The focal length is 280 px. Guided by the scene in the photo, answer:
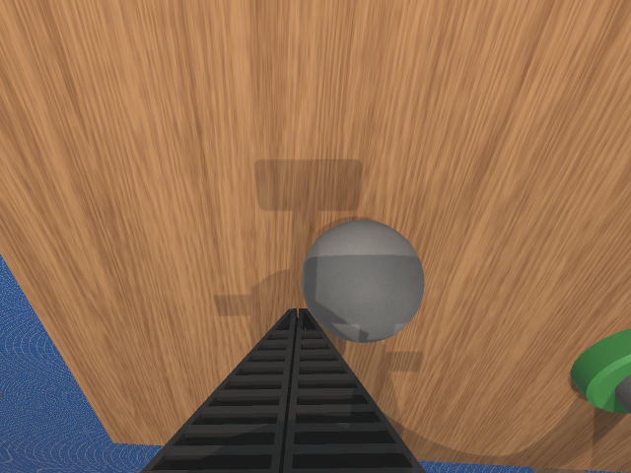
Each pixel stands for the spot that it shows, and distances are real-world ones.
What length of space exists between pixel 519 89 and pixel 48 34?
0.743 feet

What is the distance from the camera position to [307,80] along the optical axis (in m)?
0.14

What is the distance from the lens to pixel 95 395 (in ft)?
0.92

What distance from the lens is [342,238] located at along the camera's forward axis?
0.14 m

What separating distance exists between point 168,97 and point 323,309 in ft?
0.44

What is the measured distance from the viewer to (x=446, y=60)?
0.434 ft

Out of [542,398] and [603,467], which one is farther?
[603,467]

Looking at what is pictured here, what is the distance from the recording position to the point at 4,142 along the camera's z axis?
156 mm

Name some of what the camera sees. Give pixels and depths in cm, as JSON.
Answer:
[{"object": "ball", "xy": [363, 281], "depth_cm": 12.4}]

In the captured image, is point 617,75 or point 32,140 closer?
point 617,75

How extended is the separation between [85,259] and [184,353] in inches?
4.30

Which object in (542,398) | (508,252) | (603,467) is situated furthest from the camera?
(603,467)

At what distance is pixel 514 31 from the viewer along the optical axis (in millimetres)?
126

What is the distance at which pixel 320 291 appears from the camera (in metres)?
0.13

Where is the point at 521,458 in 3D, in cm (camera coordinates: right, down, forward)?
(24.0, 26.0, 32.6)

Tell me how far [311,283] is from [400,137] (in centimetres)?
9.1

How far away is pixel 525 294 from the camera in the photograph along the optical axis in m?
0.20

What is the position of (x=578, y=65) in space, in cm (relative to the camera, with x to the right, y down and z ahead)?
(12.4, -8.1, 13.2)
